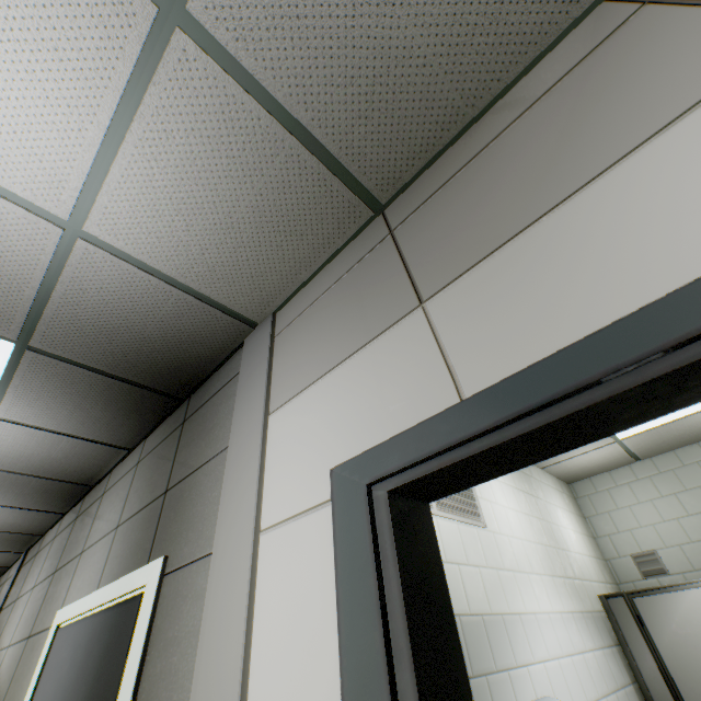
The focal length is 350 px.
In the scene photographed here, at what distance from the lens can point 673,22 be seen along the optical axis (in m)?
0.94

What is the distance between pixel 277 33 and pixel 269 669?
1964mm

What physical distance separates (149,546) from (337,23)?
2599 millimetres

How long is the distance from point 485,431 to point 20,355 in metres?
2.72

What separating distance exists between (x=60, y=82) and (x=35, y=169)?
38cm

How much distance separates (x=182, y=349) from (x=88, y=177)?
3.47 feet

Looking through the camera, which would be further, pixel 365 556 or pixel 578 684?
pixel 578 684

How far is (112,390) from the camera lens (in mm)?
2479

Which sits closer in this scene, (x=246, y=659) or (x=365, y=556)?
(x=365, y=556)

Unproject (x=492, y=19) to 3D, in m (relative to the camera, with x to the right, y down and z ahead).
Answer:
(0.48, -1.11, 1.17)

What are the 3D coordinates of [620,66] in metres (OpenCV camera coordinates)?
(0.78, -0.82, 1.01)

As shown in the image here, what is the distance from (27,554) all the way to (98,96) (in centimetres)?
652

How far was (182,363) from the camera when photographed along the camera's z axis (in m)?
2.33

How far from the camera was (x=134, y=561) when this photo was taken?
2.07 metres

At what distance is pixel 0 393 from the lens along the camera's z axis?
2.42 m

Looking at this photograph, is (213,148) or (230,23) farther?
(213,148)

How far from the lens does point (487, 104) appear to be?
1373 mm

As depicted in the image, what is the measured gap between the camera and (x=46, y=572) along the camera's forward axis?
144 inches

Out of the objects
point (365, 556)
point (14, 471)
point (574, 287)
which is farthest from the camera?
point (14, 471)

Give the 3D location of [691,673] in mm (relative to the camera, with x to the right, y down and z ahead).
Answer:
(2704, 2556, 2777)

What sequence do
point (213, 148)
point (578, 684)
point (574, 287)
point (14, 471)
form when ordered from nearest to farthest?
point (574, 287), point (213, 148), point (578, 684), point (14, 471)

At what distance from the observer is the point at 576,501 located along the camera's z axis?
15.7ft

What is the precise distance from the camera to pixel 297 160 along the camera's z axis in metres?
1.45
